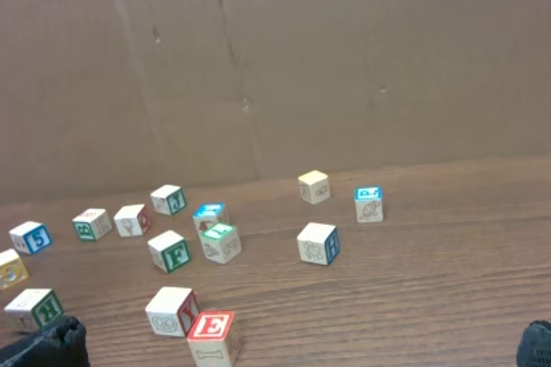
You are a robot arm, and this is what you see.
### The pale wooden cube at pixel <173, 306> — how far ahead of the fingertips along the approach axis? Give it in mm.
Approx. 215 millimeters.

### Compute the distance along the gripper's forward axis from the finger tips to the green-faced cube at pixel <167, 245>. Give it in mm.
Approx. 315 millimeters.

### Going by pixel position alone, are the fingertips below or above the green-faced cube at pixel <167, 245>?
Below.

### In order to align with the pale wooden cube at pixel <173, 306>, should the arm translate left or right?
Left.

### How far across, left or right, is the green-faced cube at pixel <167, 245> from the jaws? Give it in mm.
Left: 157 millimeters.

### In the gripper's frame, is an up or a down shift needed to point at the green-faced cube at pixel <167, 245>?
Down.

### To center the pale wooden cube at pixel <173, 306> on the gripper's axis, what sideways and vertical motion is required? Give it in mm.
Left: 119 millimeters and down: 174 millimeters.

